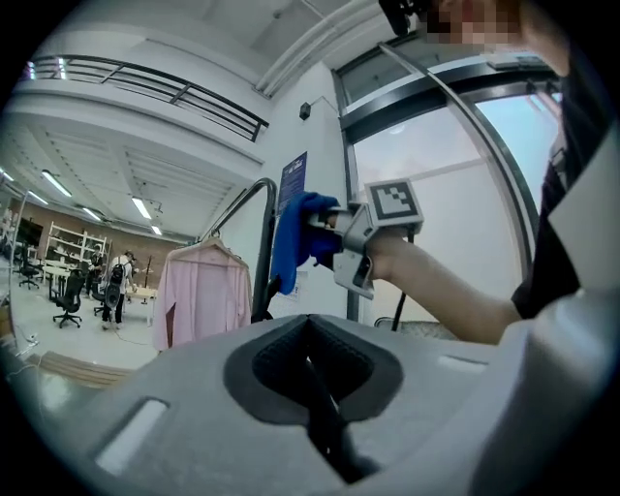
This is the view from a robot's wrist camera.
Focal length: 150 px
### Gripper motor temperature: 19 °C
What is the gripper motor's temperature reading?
19 °C

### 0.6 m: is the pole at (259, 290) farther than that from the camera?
no

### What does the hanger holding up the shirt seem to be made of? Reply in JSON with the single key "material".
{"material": "wood"}

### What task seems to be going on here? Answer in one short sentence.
A person seems to be handling clothes near a garment rack using hand-held grippers.

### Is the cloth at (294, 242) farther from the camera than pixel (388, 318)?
no

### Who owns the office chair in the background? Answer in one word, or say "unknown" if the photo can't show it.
Unknown

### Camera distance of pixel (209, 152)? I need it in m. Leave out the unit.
1.23

